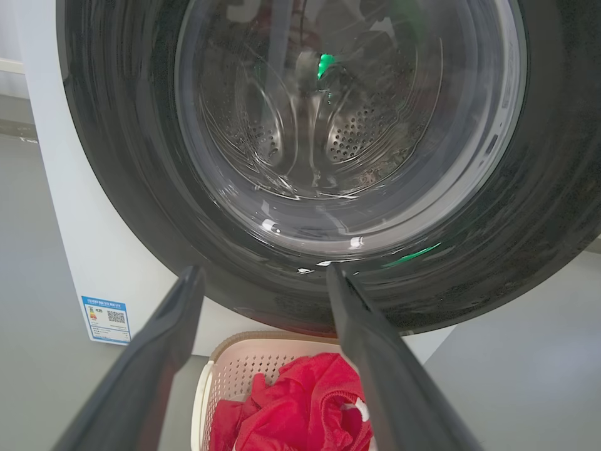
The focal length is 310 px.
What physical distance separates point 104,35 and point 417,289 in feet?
1.243

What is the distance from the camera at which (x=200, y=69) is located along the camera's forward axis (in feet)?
0.884

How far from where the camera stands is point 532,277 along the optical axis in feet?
1.017

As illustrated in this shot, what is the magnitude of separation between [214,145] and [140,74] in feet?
0.315

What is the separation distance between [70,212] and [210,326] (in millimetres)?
248

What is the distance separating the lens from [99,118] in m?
0.243

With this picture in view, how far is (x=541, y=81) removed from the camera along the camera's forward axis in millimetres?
259

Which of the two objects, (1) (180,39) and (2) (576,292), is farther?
(2) (576,292)

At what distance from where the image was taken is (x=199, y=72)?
0.886ft

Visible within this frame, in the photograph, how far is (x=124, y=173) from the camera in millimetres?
273

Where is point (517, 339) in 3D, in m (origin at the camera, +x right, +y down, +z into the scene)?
(0.515, 0.272, 0.764)

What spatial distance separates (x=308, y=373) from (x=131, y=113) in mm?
356

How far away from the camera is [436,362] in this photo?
2.109ft

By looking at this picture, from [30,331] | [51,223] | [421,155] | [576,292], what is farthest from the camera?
[576,292]

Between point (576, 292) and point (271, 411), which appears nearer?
point (271, 411)

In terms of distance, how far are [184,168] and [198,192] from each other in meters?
0.028

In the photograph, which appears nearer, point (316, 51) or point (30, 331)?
point (316, 51)

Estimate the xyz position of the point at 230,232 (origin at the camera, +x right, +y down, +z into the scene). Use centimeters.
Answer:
(-7.8, 0.8, 33.5)

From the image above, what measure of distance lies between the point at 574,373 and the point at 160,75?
38.83 inches

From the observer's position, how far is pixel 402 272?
35.9cm

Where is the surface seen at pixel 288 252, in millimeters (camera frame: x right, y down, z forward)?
(-14, 31, 355)

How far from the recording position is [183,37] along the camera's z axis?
246mm

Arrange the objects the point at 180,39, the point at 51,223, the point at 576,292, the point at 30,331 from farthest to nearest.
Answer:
1. the point at 576,292
2. the point at 51,223
3. the point at 30,331
4. the point at 180,39
